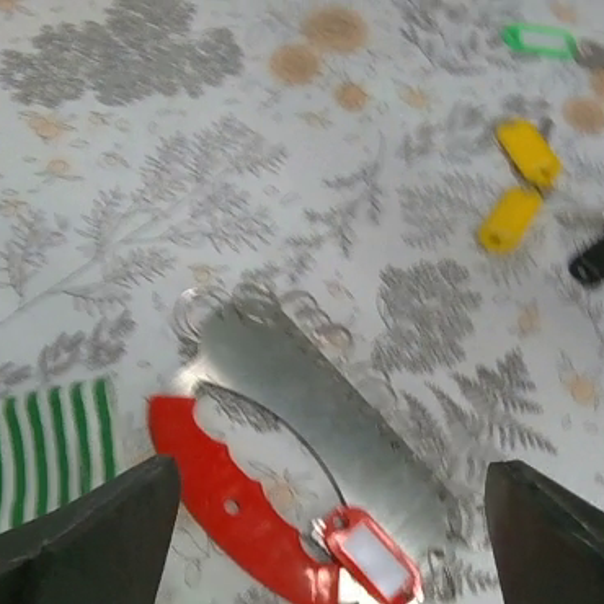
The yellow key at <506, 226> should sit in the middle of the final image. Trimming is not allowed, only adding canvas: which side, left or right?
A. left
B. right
B
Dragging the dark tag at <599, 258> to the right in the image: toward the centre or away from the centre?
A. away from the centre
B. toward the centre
A
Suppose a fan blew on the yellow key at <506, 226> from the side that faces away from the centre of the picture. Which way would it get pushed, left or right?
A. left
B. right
A
